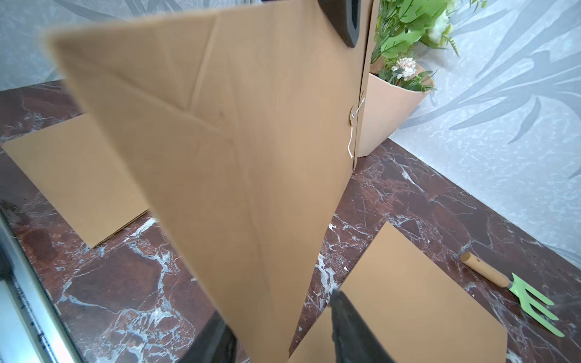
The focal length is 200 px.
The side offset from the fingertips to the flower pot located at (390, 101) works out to 19.1cm right.
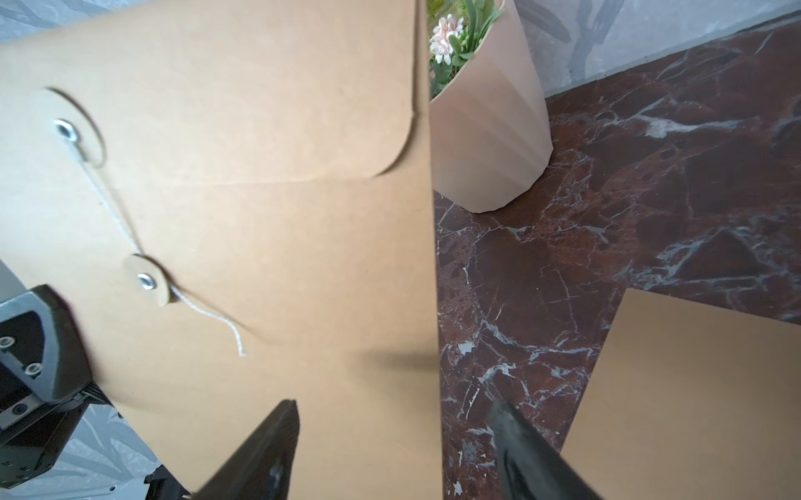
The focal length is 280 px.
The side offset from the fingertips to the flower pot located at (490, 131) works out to 10.1cm right.
